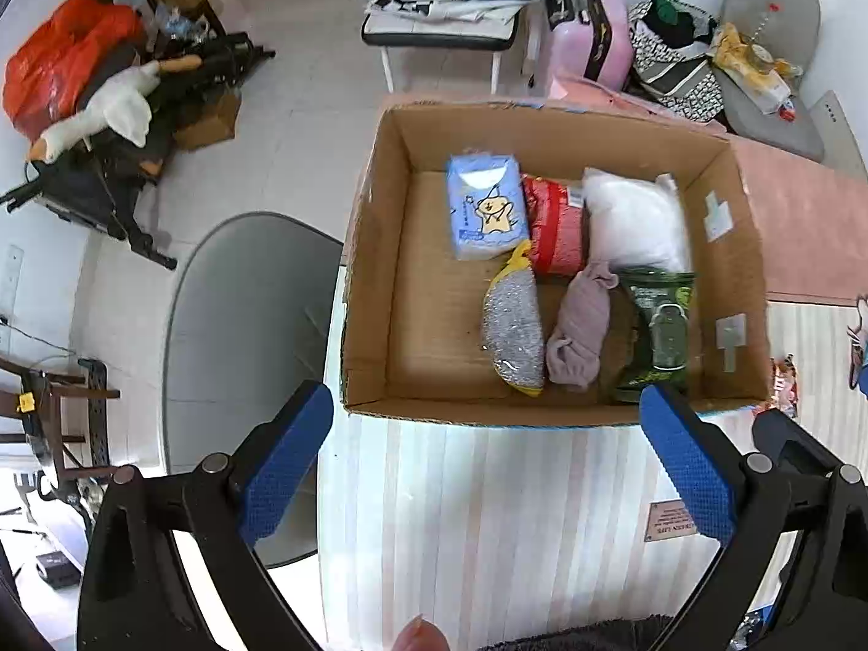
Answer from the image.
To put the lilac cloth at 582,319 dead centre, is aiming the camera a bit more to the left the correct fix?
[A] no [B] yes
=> A
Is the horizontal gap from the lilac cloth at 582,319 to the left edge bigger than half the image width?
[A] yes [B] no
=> A
